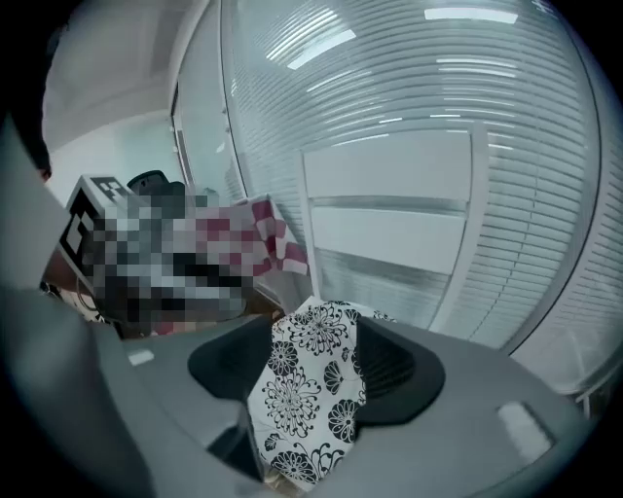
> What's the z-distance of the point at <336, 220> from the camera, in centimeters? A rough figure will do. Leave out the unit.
32
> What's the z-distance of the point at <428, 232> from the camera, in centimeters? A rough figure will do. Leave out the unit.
21
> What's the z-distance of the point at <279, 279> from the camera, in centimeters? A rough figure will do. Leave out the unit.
70
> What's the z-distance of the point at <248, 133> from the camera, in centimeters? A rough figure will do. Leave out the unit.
47
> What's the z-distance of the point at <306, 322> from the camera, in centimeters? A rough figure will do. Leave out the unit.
38
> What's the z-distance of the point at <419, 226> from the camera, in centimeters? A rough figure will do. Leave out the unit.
22
